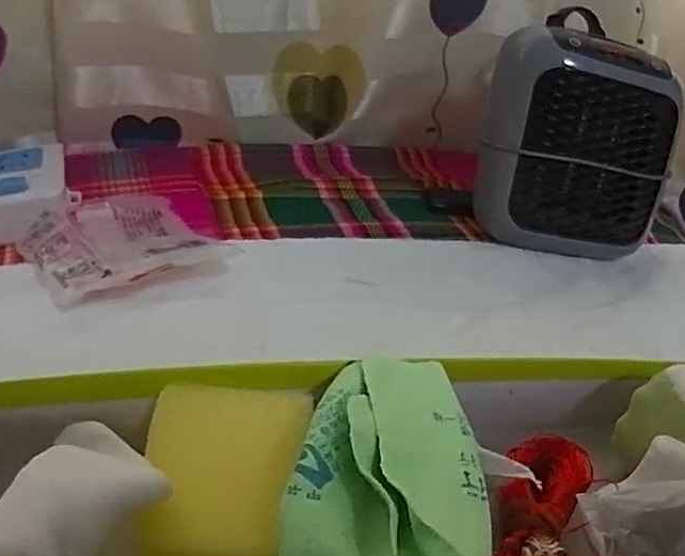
> From the camera, how far is point column 182, row 27? Roughly is fine.
38cm
> Work out how far point column 48, row 121 is from the camera's viewpoint. Roughly is fine.
39cm
> The yellow sponge @ column 221, row 490 is how far from the camera? Roughly is fine.
15cm
> Please report the distance between the lens and point column 73, row 300. Roughly is fine.
25cm
> Estimate the camera's range to point column 381, row 111. Roughly is fine.
46cm
> Tell me the distance from the viewpoint to point column 173, row 489. Roughly is fine.
15cm
> More than 50cm between the camera and point column 571, row 390? True or false?
False
